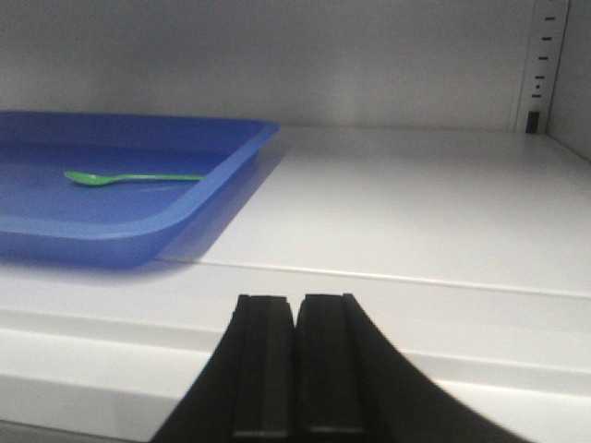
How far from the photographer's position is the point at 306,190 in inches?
13.20

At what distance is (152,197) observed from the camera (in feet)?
1.02

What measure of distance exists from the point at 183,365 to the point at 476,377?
106 millimetres

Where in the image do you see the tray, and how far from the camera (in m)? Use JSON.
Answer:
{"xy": [139, 232], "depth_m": 0.202}

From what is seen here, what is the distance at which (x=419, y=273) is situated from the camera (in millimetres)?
223

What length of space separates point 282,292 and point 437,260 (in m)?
0.09

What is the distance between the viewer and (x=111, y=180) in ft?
1.10

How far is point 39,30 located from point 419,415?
2.199ft

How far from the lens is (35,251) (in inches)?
8.57

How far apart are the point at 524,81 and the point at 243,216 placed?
385 mm

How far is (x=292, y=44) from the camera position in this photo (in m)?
0.54

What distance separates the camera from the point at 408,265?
23.1cm

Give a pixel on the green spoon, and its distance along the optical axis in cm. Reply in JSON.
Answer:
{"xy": [92, 179], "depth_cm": 33.5}

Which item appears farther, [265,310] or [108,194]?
[108,194]

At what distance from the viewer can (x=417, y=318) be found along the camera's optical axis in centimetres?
18.9

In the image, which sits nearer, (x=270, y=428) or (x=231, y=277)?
(x=270, y=428)

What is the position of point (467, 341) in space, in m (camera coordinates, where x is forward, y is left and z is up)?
(0.175, -0.066, -0.052)

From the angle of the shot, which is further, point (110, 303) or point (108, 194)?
point (108, 194)

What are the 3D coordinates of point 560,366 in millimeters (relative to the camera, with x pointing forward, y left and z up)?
(162, -94, -57)
